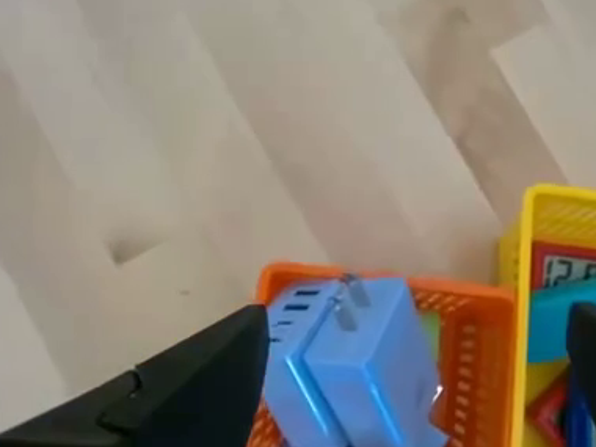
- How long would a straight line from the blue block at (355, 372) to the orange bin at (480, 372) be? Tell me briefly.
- It's about 8.9cm.
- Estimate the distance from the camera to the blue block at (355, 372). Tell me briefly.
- Approximately 17.2cm.
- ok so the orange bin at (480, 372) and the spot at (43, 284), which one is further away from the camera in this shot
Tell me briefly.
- The farther one is the spot at (43, 284).
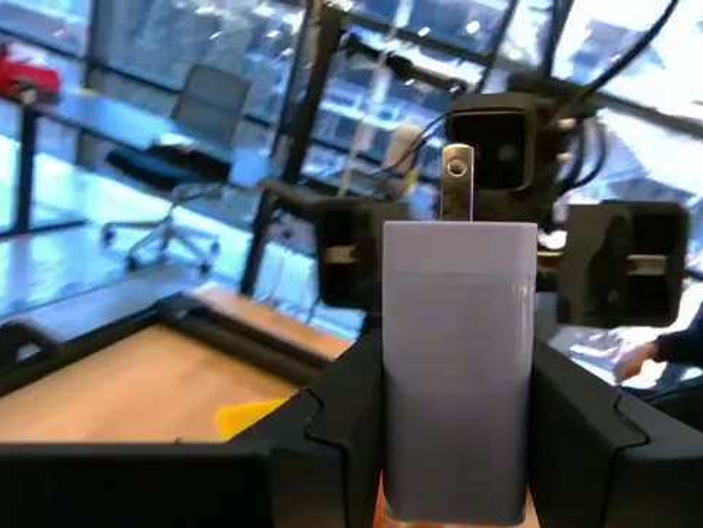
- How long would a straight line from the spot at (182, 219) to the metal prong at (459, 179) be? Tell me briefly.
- It's about 342.9cm.
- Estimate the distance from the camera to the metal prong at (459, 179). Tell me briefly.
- Approximately 10.9cm.
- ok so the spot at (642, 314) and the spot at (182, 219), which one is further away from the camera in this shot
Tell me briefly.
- The farther one is the spot at (182, 219).
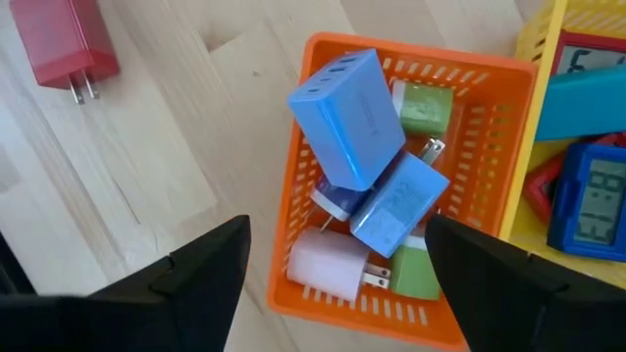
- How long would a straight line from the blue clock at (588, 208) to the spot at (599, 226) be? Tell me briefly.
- It's about 1.2cm.
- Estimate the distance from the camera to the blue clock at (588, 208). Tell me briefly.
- Approximately 17.5cm.
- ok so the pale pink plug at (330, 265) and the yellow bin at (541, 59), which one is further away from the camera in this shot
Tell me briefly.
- The farther one is the pale pink plug.
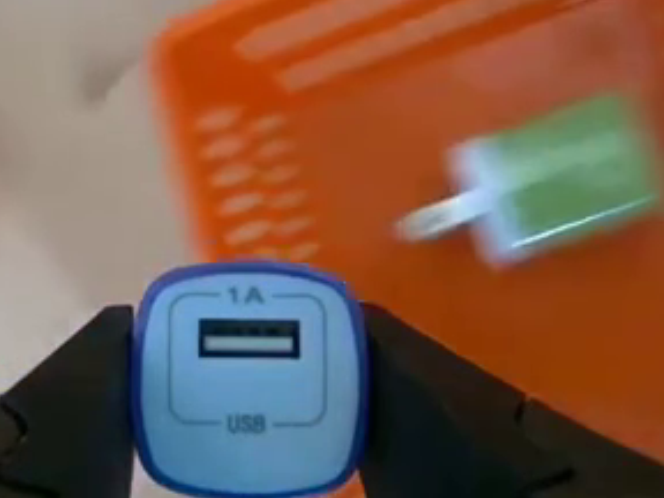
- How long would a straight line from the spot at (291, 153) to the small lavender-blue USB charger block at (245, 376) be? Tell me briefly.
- It's about 12.6cm.
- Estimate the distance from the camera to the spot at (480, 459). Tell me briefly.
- Approximately 7.0cm.
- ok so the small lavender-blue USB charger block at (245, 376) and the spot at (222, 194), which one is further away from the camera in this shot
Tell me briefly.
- The farther one is the spot at (222, 194).
